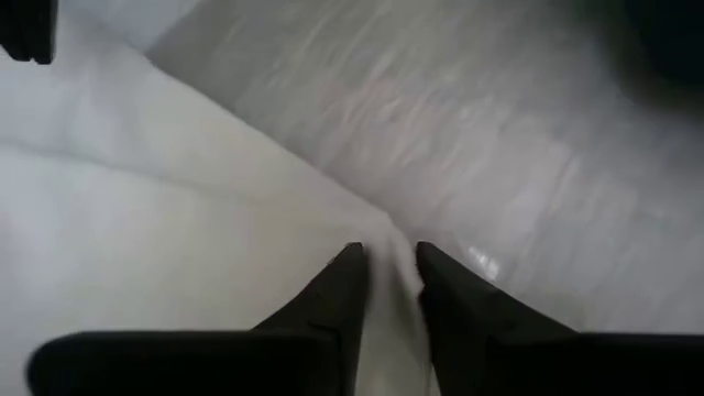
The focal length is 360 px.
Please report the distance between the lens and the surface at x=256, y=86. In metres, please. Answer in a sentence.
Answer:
The distance between the lens and the surface at x=256, y=86 is 0.123 metres.
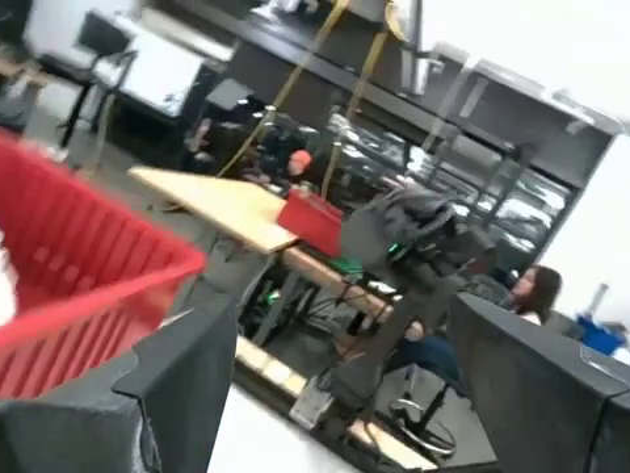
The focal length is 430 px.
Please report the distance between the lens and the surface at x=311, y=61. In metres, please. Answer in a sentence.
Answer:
The distance between the lens and the surface at x=311, y=61 is 5.079 metres.
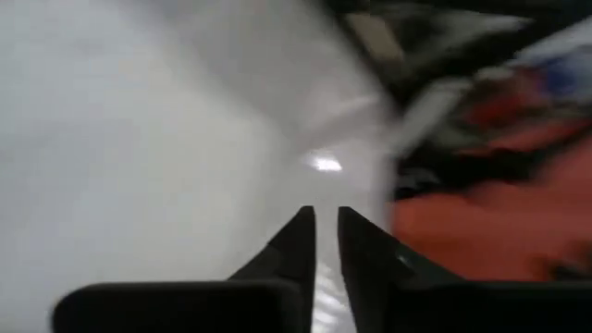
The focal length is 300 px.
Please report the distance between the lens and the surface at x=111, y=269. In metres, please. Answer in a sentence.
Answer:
The distance between the lens and the surface at x=111, y=269 is 0.146 metres.
